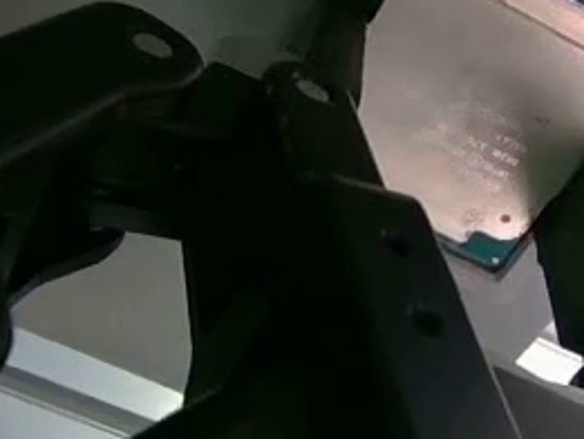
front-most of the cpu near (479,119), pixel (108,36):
pixel (108,36)
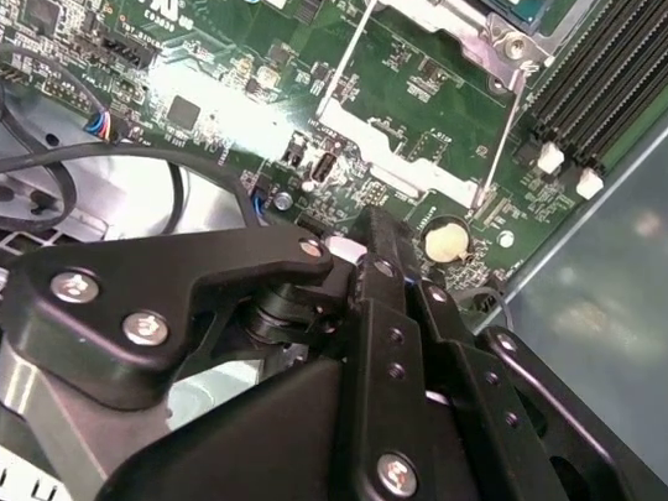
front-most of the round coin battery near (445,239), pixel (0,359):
pixel (0,359)
